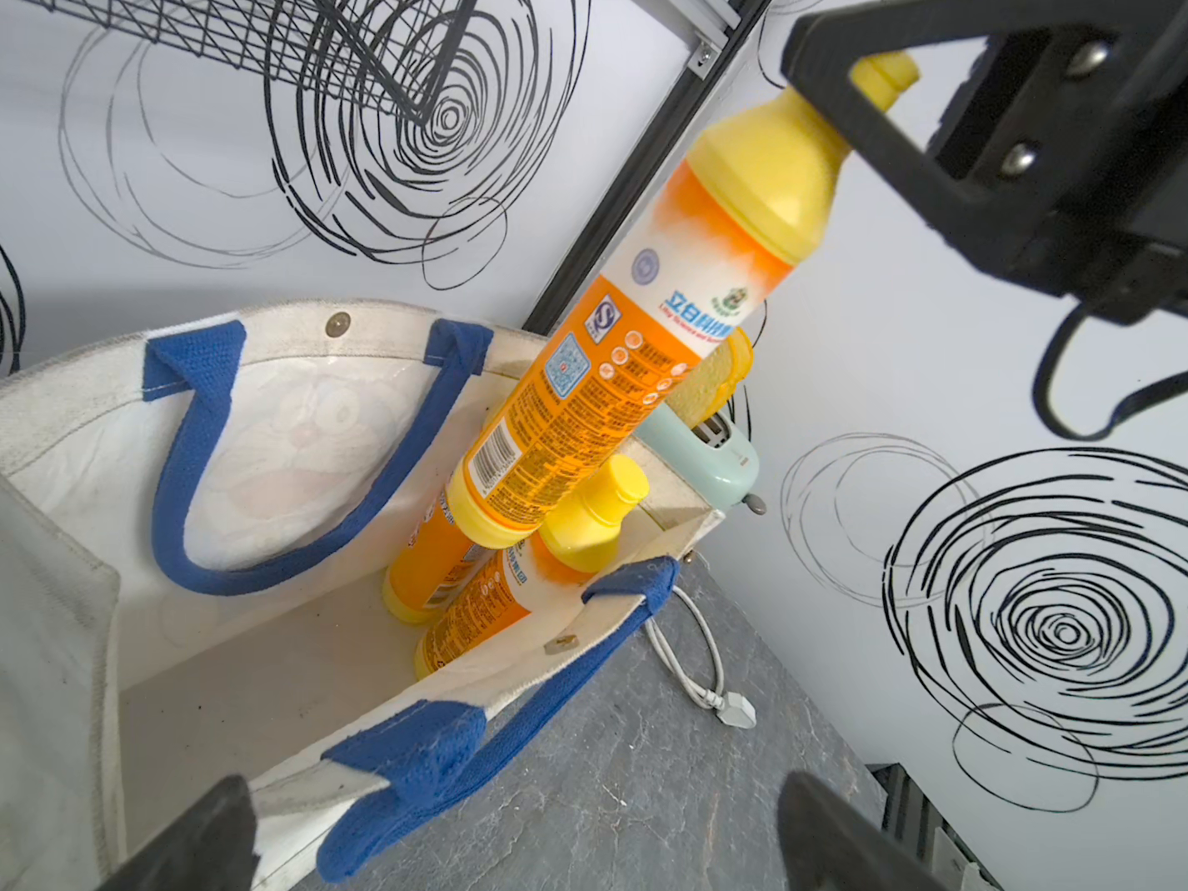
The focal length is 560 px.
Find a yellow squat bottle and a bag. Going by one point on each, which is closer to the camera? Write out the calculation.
Yellow squat bottle: at (733, 222), depth ≈ 17.5 cm
Bag: at (262, 437), depth ≈ 28.7 cm
Depths: 17.5 < 28.7
Closer to the camera: yellow squat bottle
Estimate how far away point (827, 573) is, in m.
0.697
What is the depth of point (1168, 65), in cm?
12.5
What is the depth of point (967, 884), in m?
0.614
